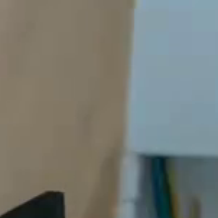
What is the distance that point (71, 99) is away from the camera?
18.8 cm

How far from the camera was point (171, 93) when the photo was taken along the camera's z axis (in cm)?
13.5

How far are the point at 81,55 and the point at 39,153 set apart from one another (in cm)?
4.3

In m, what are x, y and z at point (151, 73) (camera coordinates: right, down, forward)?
(0.013, -0.010, 0.137)

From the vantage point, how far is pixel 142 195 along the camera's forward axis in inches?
6.86

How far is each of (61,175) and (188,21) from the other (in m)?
0.078

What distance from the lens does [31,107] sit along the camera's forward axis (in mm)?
189

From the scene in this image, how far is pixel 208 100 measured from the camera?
0.133m

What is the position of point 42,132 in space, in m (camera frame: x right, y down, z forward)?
(-0.025, 0.009, 0.185)

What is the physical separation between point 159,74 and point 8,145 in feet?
0.251

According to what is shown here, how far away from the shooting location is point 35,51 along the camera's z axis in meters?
0.195

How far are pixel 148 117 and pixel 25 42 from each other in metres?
0.082

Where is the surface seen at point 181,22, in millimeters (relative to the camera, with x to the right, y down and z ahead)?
(22, -26, 141)

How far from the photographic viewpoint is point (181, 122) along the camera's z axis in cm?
13.3

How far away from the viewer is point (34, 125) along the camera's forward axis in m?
0.187

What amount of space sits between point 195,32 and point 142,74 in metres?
0.021

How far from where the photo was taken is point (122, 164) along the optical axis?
0.579ft
